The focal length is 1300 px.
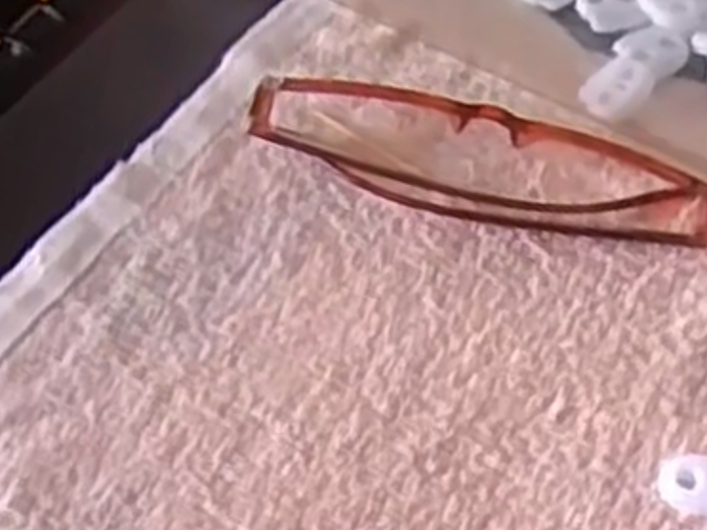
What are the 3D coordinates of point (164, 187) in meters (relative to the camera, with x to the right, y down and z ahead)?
(-0.055, -0.023, 0.388)

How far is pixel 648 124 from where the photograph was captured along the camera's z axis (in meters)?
0.39

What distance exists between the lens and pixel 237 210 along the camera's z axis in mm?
383

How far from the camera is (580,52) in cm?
40.6

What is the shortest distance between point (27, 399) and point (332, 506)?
0.09 metres

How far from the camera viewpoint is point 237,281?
0.37 meters

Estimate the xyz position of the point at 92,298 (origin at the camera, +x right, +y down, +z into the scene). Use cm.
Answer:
(-7.2, 0.9, 36.6)

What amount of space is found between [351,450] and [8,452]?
3.44 inches

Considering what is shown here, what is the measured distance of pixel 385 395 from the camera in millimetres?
345

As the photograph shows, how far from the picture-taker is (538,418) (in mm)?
339

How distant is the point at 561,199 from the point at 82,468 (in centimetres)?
15.3

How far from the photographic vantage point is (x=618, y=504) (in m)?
0.33

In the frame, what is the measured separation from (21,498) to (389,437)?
3.65 inches

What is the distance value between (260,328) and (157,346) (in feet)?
0.09

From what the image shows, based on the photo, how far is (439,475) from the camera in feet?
1.09

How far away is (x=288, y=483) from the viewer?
0.33m

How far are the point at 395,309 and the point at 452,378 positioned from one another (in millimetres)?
27

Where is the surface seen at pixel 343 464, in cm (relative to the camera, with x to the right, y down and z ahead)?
(-0.2, 5.0, 33.4)
